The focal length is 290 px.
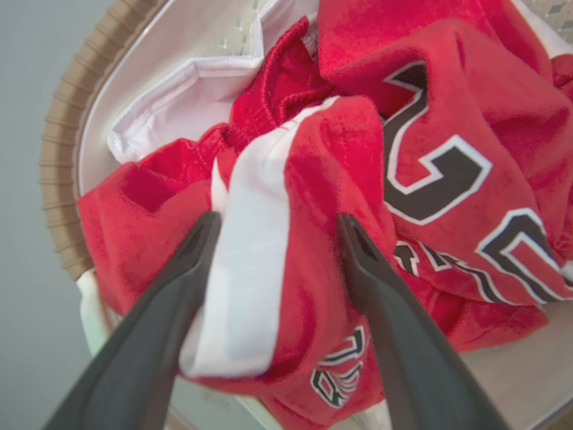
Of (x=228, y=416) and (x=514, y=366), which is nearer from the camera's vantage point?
(x=514, y=366)

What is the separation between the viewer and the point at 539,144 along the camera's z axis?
12.2 cm

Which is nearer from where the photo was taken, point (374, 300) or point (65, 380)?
point (374, 300)

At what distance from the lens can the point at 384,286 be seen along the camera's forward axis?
78mm

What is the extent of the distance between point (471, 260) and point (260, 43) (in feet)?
0.457

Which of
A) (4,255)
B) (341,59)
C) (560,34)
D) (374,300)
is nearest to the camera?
(374,300)

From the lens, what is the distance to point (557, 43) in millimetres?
180

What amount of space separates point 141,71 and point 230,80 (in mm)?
45

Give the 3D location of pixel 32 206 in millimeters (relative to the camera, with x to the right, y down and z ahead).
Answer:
(-249, -8, 265)

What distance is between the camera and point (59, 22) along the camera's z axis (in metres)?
0.243

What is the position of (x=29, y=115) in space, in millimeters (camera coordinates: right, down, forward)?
(-246, -95, 254)

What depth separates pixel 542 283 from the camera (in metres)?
0.123

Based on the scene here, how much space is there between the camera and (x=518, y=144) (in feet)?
0.402

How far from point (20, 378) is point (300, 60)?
0.413 metres

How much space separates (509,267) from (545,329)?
6.5 centimetres

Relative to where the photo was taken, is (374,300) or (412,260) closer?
(374,300)

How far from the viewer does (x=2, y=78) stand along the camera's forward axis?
0.248m

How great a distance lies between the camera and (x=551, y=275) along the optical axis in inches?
4.68

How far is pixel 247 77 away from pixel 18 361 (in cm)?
37.4

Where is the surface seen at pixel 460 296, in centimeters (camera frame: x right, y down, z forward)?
(8.7, 4.1, 15.1)

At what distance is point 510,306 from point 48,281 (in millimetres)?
373

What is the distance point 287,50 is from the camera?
14.7cm

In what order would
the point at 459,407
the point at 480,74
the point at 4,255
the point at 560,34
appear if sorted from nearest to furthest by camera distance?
the point at 459,407, the point at 480,74, the point at 560,34, the point at 4,255
